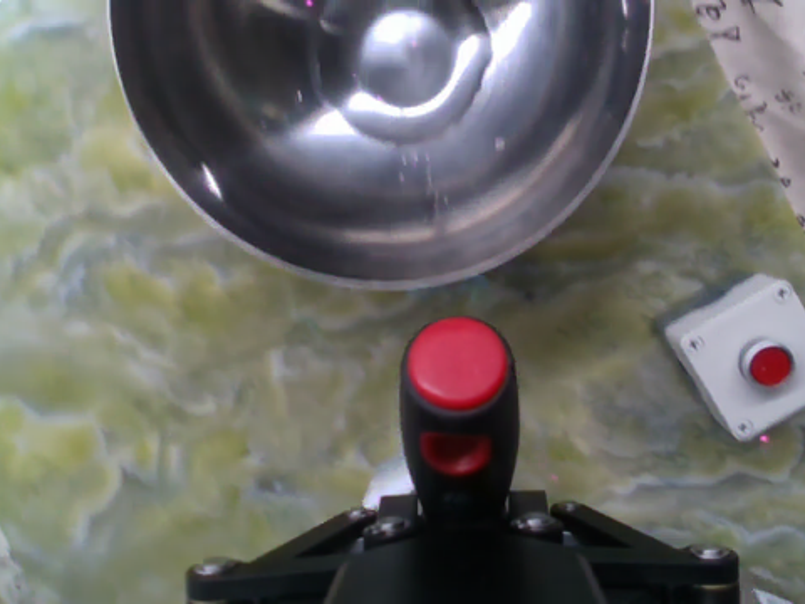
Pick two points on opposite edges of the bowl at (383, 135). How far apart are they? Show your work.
Physical size ≈ 24.5 cm
Edge pixels: (150, 144), (618, 144)
Apparent size = 618 - 150 = 468 px
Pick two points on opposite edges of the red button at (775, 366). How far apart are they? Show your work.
Physical size ≈ 2.6 cm
Edge pixels: (748, 366), (792, 366)
Apparent size = 792 - 748 = 44 px
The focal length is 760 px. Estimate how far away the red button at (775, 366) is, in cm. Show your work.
Depth = focal length · physical size / apparent size = 760 · 2.6 / 44 = 44.9 cm
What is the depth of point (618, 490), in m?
0.554
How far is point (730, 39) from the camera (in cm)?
51.1
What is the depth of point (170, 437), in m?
0.550
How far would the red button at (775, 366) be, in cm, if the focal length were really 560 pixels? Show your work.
Depth = focal length · physical size / apparent size = 560 · 2.6 / 44 = 33.1 cm
